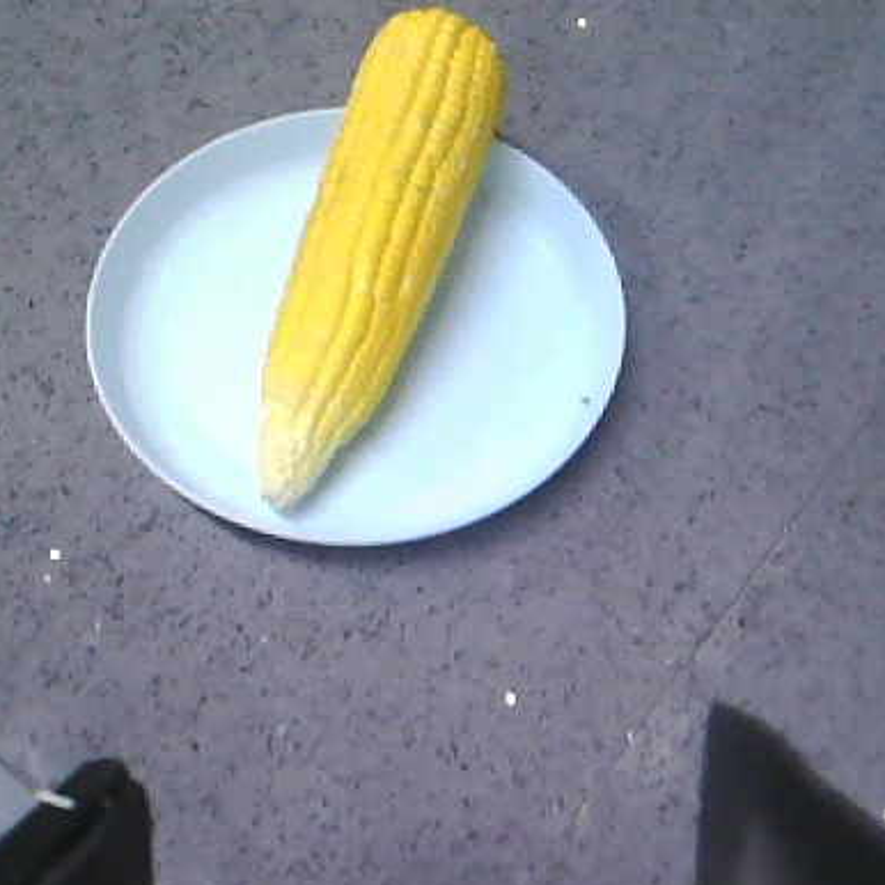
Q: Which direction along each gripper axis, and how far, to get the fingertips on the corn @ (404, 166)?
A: The gripper should go 0.7 centimetres left, 5.1 centimetres up and 28.6 centimetres forward.
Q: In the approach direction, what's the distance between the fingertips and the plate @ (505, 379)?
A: 29.1 centimetres forward.
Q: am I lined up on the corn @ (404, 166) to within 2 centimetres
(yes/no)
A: no
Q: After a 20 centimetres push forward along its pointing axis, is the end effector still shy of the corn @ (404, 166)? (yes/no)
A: yes
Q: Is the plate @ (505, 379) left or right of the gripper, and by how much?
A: That's 2.8 centimetres right.
